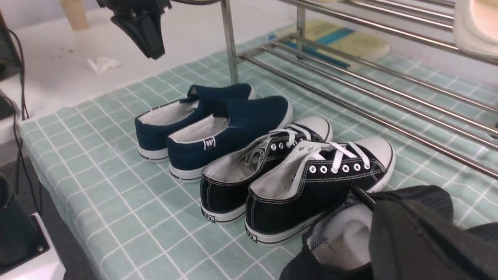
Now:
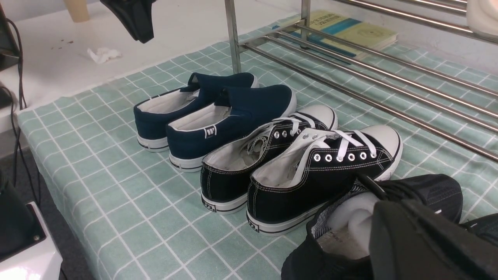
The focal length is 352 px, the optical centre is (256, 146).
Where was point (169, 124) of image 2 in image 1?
[169, 136]
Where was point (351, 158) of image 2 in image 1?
[346, 169]
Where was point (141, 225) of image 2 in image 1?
[142, 236]
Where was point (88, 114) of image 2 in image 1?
[89, 125]
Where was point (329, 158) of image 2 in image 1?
[324, 170]
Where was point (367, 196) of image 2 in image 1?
[360, 208]
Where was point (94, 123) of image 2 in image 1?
[96, 134]
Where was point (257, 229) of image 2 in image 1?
[255, 240]
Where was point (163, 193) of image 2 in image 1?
[163, 203]
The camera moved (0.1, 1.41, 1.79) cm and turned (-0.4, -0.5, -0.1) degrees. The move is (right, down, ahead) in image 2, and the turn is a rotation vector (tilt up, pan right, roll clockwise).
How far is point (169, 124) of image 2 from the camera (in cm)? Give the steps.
In image 1: (169, 136)
Lens distortion: small
With the camera's turn undone = (169, 136) rotated by (0.4, 0.5, 0.1) degrees = (172, 133)
Shift in y = 133 - 124 = 9 px, too small to triangulate
Depth ≈ 54.9 cm
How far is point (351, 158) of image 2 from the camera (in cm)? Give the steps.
In image 1: (346, 169)
Lens distortion: small
With the camera's turn undone = (346, 169) rotated by (0.4, 0.5, 0.1) degrees = (349, 167)
Shift in y = 167 - 158 = 9 px, too small to triangulate
Depth ≈ 47.1 cm
